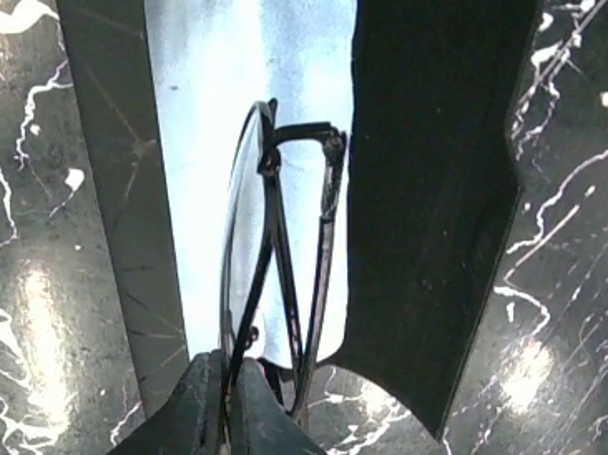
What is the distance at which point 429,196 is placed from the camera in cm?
17.9

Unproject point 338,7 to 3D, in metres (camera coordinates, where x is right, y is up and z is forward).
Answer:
(0.008, 0.051, 0.157)

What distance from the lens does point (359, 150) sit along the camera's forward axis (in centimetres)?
18.3

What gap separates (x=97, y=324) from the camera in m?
0.22

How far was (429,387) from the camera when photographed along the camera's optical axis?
8.58 inches

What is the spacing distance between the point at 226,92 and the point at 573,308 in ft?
0.55

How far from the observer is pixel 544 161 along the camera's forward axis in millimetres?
210

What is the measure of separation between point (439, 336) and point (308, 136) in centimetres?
7.7

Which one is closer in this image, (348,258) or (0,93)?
(0,93)

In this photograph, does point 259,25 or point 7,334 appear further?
point 7,334

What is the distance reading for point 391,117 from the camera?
0.17m

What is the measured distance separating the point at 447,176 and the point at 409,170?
0.01 metres

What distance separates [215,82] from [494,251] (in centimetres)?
8.4

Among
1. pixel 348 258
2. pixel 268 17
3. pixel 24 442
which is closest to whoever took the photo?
pixel 268 17

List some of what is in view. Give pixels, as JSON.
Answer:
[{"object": "sunglasses", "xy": [286, 248]}, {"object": "open case", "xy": [107, 173]}]

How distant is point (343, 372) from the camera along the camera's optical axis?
0.26m

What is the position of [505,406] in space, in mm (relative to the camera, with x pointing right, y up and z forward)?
(91, -81, 297)

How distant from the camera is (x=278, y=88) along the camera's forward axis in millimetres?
166
